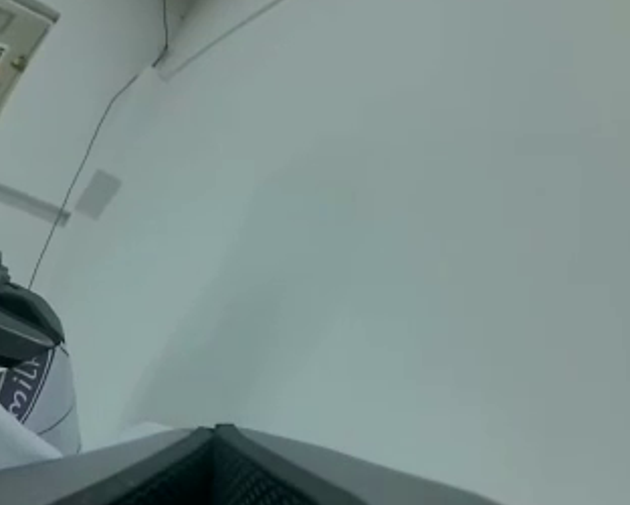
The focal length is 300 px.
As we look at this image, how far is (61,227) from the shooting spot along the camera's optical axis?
2.927ft

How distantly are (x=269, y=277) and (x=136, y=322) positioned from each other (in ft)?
1.202

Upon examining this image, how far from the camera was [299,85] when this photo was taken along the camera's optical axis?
584 mm

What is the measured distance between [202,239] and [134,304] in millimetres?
245

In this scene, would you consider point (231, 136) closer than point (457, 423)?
No

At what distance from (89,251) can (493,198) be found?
1.142 metres

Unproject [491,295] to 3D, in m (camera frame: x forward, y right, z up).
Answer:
(0.300, 0.176, -0.039)

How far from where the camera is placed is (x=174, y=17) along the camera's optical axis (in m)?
1.271

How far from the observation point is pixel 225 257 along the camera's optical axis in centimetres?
51.0

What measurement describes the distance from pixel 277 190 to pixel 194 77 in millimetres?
719

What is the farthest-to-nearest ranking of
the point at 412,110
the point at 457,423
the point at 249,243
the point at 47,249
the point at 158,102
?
the point at 158,102 → the point at 47,249 → the point at 249,243 → the point at 412,110 → the point at 457,423

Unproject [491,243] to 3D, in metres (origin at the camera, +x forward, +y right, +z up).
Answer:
(0.318, 0.184, 0.011)

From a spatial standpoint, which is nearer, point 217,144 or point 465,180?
point 465,180

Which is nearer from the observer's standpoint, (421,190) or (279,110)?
(421,190)

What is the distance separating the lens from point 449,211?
354 millimetres

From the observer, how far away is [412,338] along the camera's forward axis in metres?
0.320

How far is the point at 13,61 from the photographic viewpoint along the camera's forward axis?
0.694 meters

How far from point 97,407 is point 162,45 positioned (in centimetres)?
156.7

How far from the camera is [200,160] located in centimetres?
67.7

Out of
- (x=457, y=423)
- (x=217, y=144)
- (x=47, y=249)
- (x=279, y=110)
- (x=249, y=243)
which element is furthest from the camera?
(x=47, y=249)

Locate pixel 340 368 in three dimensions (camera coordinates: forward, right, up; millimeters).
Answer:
(341, 33, -130)

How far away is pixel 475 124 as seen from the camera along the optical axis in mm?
373

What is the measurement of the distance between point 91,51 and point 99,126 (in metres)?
0.352
